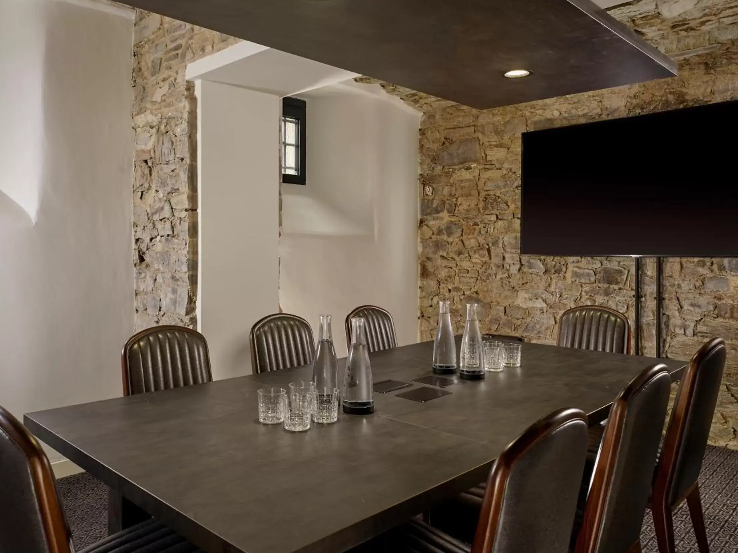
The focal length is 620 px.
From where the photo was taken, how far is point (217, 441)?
60.7 inches

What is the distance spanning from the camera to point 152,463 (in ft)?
4.51

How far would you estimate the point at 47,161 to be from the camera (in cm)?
318

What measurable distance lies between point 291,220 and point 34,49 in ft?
6.47

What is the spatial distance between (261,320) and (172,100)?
1.38 meters

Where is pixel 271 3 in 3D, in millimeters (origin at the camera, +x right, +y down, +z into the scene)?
(-267, -744, 1674)

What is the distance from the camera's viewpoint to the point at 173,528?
1182mm

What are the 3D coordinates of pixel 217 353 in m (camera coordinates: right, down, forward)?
(-0.81, 0.41, 3.28)

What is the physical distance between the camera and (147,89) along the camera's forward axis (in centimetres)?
346

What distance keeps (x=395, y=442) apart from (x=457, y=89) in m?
1.67

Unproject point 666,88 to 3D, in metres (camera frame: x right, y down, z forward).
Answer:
(1.87, -1.19, 4.06)

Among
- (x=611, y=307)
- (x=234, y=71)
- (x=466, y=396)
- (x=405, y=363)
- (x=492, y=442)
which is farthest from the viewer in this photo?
(x=611, y=307)

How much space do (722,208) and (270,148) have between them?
2.61 metres

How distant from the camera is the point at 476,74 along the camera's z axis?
8.02ft

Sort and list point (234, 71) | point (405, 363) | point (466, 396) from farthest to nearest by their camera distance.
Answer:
point (234, 71) → point (405, 363) → point (466, 396)

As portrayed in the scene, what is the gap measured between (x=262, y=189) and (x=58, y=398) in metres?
1.59

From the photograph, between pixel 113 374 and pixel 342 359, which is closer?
pixel 342 359

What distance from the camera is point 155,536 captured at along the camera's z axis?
153 cm

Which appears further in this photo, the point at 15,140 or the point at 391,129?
the point at 391,129

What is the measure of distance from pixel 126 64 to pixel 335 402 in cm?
275

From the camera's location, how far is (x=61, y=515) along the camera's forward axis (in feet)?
3.50

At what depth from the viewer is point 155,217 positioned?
11.2ft

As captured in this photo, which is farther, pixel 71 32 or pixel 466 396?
pixel 71 32
